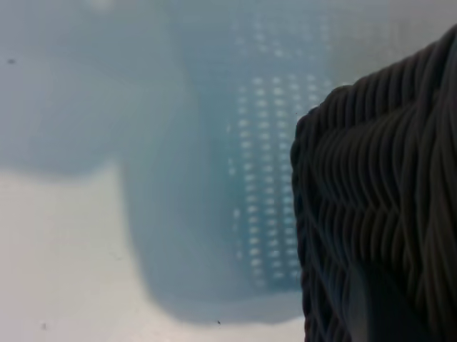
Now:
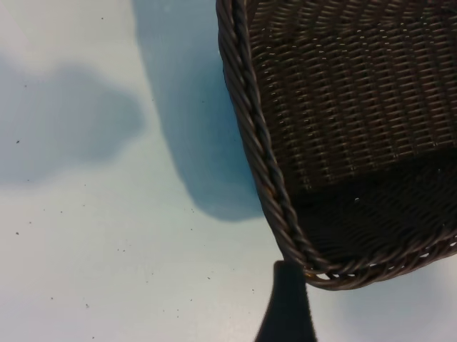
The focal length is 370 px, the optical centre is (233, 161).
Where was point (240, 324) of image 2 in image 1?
out of view
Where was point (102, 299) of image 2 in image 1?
[73, 326]
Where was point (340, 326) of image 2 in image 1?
out of view
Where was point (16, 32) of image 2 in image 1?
out of view
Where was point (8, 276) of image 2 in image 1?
out of view
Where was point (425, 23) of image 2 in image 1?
out of view
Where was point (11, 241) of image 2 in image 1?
out of view
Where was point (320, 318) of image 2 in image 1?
out of view
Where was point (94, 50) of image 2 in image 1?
out of view
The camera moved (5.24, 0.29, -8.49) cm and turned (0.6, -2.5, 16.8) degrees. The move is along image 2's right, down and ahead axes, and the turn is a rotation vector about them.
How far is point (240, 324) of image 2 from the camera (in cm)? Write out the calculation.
Match in image 1: out of view, so can't triangulate
Depth ≈ 30.8 cm
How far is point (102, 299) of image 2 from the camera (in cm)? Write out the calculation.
Match in image 1: (73, 326)
Lens distortion: small
With the camera's turn undone = (73, 326) rotated by (-0.6, 2.5, -16.8) degrees = (145, 365)
Disparity in y = 365 − 299 = 66 px
Pixels from centre = 365 − 161 = 204 px
Depth = (focal length × move down − pixels from centre × move ahead) ÷ disparity = (370 × 0.29 − 204 × (-8.49)) ÷ 66 = (107.3 − (-1731.96)) ÷ 66 = 1839.26 ÷ 66 = 27.9 cm
